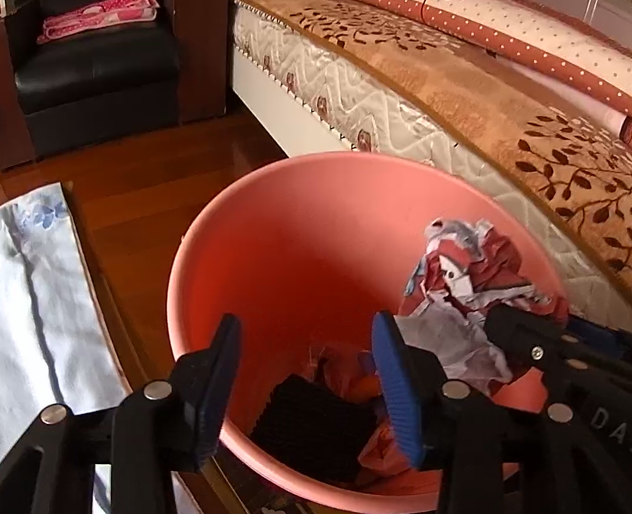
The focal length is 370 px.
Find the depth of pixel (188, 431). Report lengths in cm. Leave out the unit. 6.9
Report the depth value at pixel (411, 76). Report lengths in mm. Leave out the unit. 495
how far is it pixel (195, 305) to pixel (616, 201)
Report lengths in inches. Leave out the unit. 17.4
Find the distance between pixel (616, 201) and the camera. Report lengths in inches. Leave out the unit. 12.3
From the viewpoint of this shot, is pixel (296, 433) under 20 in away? Yes
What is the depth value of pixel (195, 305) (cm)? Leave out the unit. 17.5
